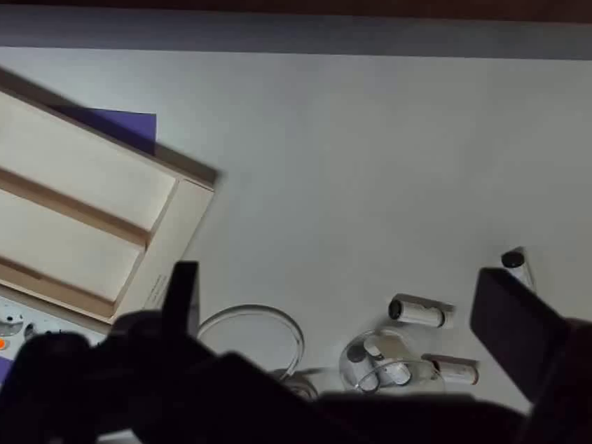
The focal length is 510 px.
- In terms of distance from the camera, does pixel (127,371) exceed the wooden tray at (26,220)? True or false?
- false
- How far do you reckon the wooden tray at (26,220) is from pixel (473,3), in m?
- About 1.174 m apart.
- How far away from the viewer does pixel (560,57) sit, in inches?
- I'd estimate 21.6 in.
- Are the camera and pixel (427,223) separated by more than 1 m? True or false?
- false
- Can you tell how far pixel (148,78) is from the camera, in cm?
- Approximately 46.6 cm.
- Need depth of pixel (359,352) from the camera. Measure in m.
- I'd say 0.646 m.
